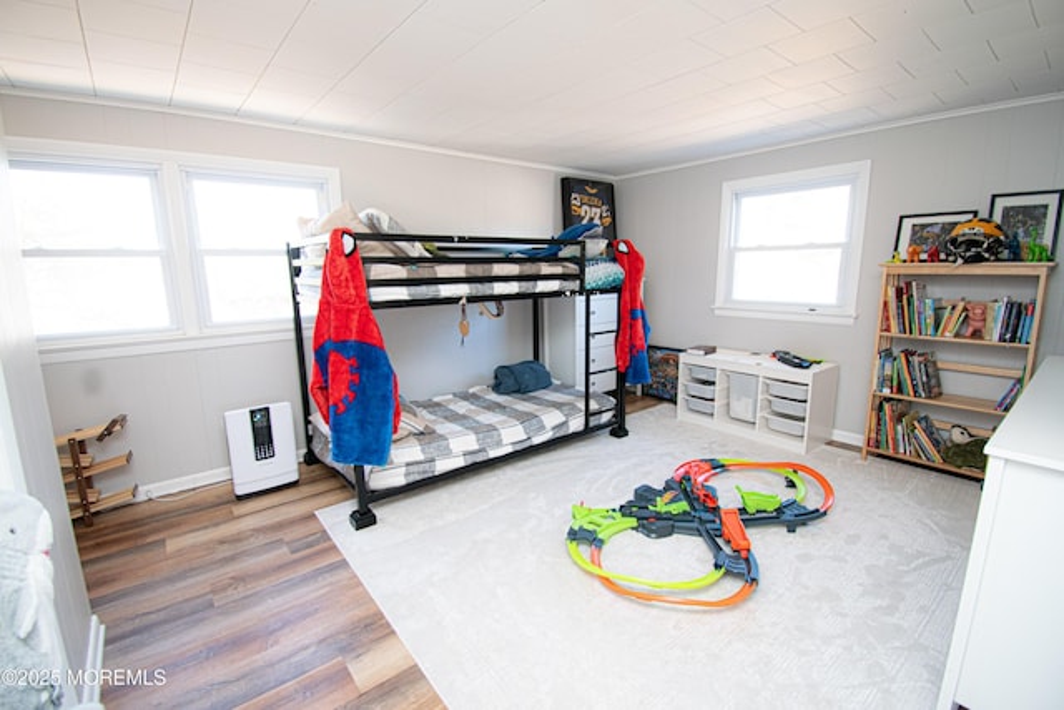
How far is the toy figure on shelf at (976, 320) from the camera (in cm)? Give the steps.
Endpoints: (976, 301), (975, 339)
Actual size ≈ 24.0 cm
Apparent size = √((976 − 975)² + (339 − 301)²) = 38 px
Focal length ≈ 470 px
Depth = focal length × actual size ÷ apparent size = 470 × 24.0 ÷ 38 = 296.8 cm
